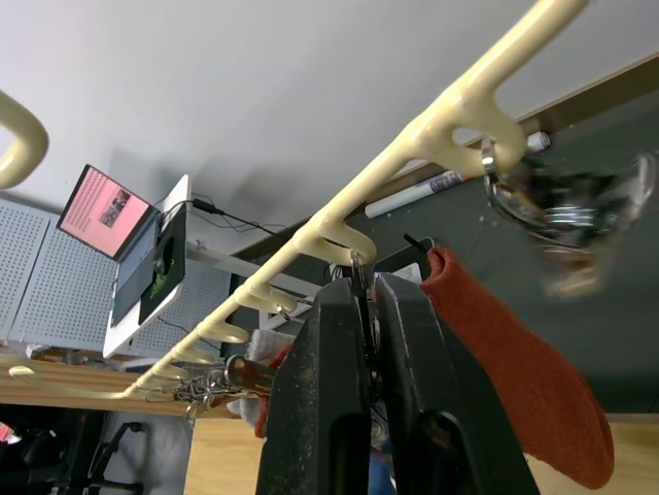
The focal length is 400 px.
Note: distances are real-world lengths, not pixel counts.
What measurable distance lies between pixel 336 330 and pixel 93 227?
4.154 feet

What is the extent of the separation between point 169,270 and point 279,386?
96.3 cm

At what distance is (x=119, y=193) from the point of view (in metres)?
1.084

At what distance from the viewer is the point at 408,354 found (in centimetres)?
6.9

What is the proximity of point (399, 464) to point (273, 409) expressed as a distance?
0.022 meters

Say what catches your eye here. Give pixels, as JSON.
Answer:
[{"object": "rust-red sock", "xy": [516, 392]}]

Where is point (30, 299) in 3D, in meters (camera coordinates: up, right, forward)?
(-0.170, -0.944, 1.256)

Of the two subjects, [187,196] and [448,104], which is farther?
[187,196]

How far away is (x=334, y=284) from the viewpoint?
0.292 feet

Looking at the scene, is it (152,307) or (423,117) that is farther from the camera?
(152,307)

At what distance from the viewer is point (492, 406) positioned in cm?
6.4

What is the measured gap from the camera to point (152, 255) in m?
1.043

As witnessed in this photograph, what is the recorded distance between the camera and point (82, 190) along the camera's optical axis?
1082mm

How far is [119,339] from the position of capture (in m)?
1.070

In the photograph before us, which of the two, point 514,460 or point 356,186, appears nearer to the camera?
point 514,460

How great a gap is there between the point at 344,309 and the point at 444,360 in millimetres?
21

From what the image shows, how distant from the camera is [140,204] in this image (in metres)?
1.098

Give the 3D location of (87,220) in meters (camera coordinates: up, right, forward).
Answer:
(0.072, -0.686, 1.129)
